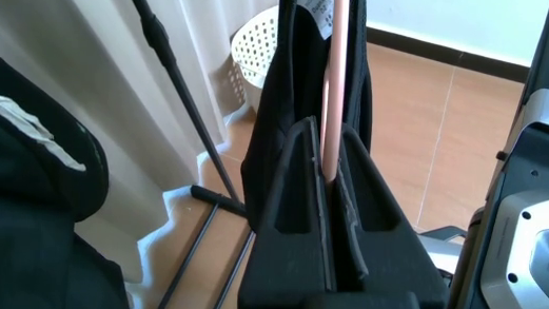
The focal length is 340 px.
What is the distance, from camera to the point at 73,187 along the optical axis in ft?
1.53

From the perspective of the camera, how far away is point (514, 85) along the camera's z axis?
140.6 cm

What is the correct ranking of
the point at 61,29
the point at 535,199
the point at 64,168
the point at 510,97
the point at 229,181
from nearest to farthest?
the point at 535,199 < the point at 64,168 < the point at 61,29 < the point at 229,181 < the point at 510,97

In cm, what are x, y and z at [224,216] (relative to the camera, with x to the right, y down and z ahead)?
(-18.1, 22.6, 126.9)

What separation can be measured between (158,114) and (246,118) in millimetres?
560

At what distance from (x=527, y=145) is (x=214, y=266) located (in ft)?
3.38

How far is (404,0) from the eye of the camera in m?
1.42

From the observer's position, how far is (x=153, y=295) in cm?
114.7

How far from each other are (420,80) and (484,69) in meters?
0.27

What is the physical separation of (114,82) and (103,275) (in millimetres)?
465

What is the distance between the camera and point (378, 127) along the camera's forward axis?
4.575ft

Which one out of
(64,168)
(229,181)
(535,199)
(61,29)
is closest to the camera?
(535,199)

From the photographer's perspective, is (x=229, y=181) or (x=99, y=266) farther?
(x=229, y=181)

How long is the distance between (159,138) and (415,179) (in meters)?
0.90

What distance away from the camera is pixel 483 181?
1209 mm

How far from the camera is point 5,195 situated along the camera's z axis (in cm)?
34.5

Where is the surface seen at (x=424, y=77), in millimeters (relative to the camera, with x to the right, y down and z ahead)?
(680, -352, 1508)

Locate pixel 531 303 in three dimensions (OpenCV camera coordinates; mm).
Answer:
(206, 120, 263)

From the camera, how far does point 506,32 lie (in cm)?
128.0

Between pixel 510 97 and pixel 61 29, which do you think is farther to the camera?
pixel 510 97

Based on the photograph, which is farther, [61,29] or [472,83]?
[472,83]

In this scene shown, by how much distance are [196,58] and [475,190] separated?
3.475 feet

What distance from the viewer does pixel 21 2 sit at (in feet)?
1.89
